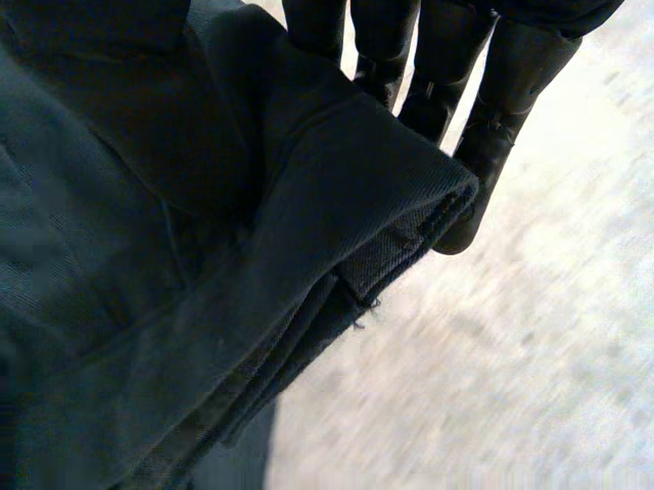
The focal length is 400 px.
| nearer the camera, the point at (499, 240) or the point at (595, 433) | The point at (595, 433) |
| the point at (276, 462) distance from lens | 47.7 centimeters |
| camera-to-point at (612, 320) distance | 52.4 centimeters |
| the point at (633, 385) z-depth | 49.1 centimeters |
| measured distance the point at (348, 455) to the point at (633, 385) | 36.0 centimeters |
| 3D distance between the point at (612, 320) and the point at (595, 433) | 14.7 centimeters |
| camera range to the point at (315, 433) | 48.9 centimeters |
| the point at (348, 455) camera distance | 47.7 centimeters |
